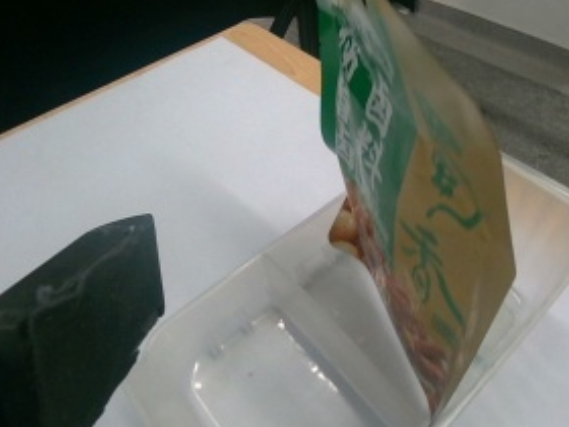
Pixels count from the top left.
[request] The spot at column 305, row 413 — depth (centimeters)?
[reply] 26.7 cm
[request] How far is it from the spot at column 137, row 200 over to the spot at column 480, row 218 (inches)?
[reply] 13.2 in
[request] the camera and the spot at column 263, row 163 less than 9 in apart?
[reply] no
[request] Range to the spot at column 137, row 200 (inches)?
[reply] 15.6 in
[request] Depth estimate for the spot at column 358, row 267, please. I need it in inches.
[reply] 12.7 in
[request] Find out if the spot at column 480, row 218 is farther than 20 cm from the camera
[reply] no
